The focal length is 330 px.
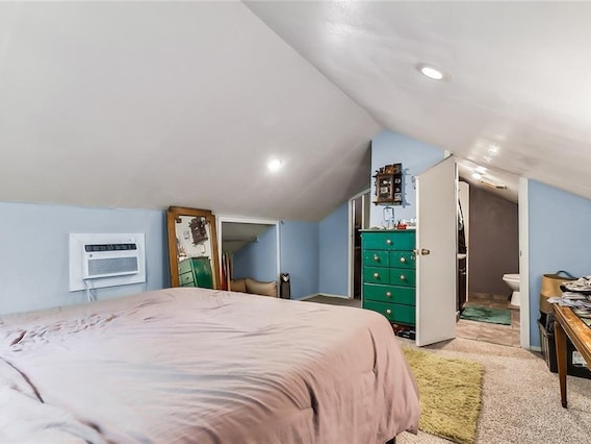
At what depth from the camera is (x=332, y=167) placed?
4348 millimetres

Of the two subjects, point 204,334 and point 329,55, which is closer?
point 204,334

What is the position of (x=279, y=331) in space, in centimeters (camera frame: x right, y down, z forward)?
(-7, 49, 147)

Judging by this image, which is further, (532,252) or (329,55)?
(532,252)

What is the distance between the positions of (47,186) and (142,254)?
0.93 metres

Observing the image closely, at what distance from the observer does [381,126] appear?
4059 mm

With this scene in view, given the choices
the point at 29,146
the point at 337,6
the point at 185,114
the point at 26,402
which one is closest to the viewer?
the point at 26,402

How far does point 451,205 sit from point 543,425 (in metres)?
2.10

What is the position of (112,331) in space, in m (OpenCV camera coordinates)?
(-0.85, 0.51, 1.51)

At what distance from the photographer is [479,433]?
5.94 ft

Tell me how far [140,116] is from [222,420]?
1.99m

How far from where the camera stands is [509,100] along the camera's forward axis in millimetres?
1512

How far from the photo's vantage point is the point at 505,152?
2491 millimetres

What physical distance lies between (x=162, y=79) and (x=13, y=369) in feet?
5.52

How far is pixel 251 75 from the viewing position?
235cm

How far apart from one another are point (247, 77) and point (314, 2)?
0.99 metres

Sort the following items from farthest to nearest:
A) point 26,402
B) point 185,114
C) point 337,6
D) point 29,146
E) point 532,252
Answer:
1. point 532,252
2. point 185,114
3. point 29,146
4. point 337,6
5. point 26,402

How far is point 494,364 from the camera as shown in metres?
2.79

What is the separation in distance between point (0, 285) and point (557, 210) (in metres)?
4.39

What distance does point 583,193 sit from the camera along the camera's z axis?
9.03 feet

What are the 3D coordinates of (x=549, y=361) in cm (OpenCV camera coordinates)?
(197, 108, 263)

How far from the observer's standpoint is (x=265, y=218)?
15.2 ft
